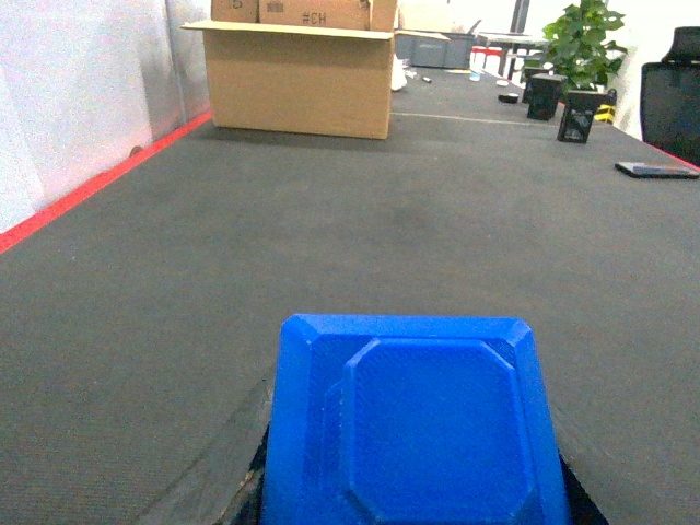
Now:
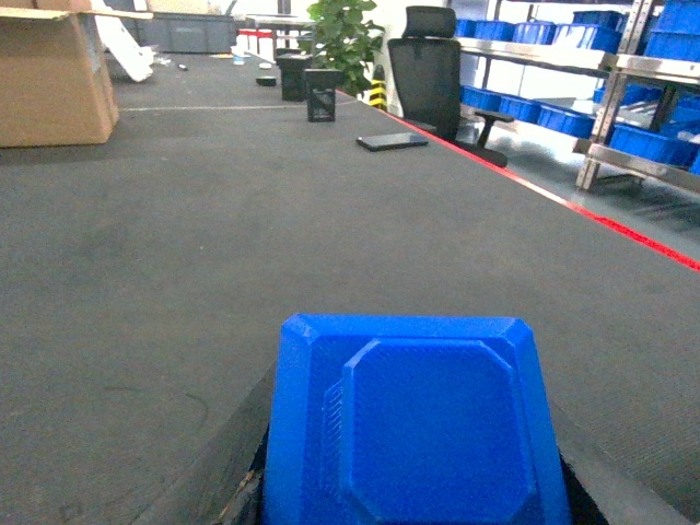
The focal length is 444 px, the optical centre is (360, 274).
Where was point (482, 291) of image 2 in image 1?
out of view
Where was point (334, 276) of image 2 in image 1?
[618, 284]
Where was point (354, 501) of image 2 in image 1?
on the gripper
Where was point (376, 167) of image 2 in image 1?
[640, 193]
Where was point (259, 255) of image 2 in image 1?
[542, 252]
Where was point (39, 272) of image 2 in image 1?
[370, 231]
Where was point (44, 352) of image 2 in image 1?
[394, 288]
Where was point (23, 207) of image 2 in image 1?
[342, 181]
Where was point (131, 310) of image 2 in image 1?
[447, 273]
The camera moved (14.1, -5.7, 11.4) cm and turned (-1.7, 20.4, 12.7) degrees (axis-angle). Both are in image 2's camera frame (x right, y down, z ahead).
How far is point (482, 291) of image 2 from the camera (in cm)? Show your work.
Same point in image 1: out of view, so can't triangulate
Depth ≈ 52.7 cm
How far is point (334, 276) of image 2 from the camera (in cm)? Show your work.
Same point in image 1: (618, 284)
Lens distortion: small
Corrected for the turn = (618, 284) rotated by (1.7, -20.4, -12.7) degrees = (433, 237)
Parallax in x = 433 − 334 = 99 px
Pixels from centre = 433 − 360 = 73 px
Depth = (focal length × move right − pixels from centre × move ahead) / parallax = (444 × 14.1 − 73 × 11.4) / 99 = (6260.4 − 832.2) / 99 = 5428.2 / 99 = 54.8 cm
